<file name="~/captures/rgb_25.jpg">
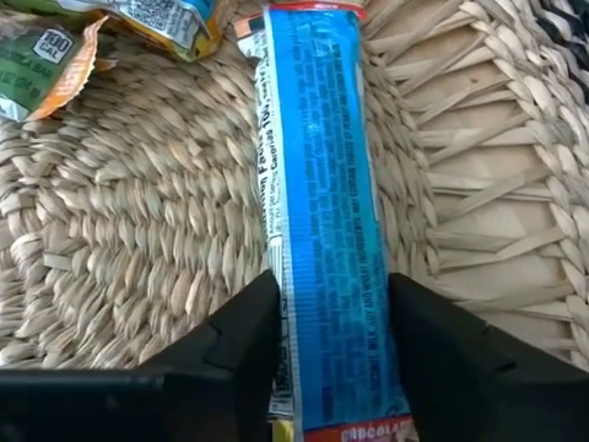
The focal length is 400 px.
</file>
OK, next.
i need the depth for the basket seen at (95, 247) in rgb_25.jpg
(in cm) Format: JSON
{"value_cm": 12.0}
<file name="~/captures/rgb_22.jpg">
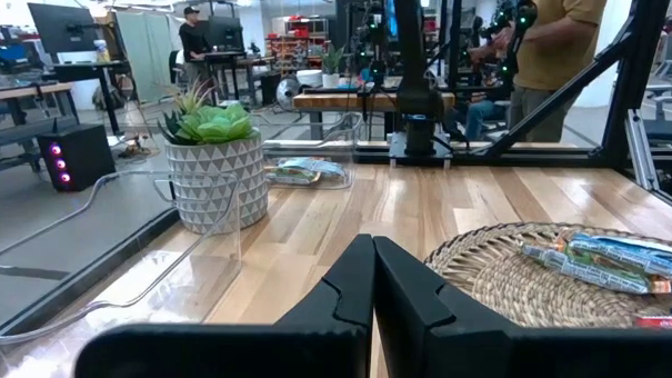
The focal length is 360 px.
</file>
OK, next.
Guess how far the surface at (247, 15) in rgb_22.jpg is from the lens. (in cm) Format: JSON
{"value_cm": 492.5}
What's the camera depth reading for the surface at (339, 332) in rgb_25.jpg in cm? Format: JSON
{"value_cm": 9.1}
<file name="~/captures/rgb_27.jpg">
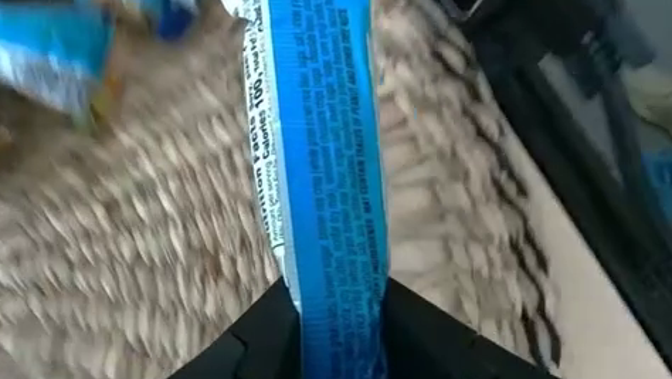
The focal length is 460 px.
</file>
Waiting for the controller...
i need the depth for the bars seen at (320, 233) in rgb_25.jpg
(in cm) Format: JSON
{"value_cm": 9.6}
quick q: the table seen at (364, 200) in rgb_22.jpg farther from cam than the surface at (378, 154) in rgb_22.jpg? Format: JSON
{"value": false}
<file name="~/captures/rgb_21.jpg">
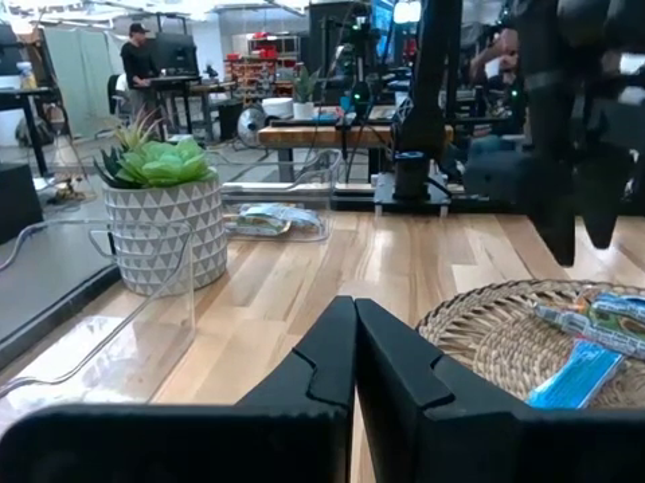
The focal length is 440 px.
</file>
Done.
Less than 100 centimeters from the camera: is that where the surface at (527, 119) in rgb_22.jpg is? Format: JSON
{"value": true}
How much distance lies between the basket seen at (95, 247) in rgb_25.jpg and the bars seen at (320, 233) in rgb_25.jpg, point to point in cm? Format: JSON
{"value_cm": 7.0}
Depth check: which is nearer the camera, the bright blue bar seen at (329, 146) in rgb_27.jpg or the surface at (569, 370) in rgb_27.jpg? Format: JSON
{"value": "bright blue bar seen at (329, 146) in rgb_27.jpg"}
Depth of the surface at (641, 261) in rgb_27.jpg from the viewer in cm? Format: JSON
{"value_cm": 15.4}
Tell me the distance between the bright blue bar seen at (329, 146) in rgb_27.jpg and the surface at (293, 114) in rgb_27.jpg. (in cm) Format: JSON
{"value_cm": 1.0}
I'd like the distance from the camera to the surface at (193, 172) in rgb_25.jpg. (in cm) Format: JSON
{"value_cm": 12.5}
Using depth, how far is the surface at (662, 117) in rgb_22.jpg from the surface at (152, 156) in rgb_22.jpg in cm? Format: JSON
{"value_cm": 496.8}
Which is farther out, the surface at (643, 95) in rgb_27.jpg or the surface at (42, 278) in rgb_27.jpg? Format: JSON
{"value": "surface at (643, 95) in rgb_27.jpg"}
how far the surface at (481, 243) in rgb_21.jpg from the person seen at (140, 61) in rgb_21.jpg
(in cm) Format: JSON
{"value_cm": 516.7}
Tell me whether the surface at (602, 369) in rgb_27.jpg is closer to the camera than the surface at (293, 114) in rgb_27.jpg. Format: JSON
{"value": false}
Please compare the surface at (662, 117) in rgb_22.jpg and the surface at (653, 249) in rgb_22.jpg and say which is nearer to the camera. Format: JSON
{"value": "surface at (653, 249) in rgb_22.jpg"}
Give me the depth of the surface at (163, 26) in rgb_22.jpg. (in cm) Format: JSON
{"value_cm": 471.7}
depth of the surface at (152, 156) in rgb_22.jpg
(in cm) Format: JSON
{"value_cm": 421.2}
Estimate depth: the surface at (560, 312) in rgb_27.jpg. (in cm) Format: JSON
{"value_cm": 14.6}
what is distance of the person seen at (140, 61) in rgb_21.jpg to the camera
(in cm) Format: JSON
{"value_cm": 481.0}
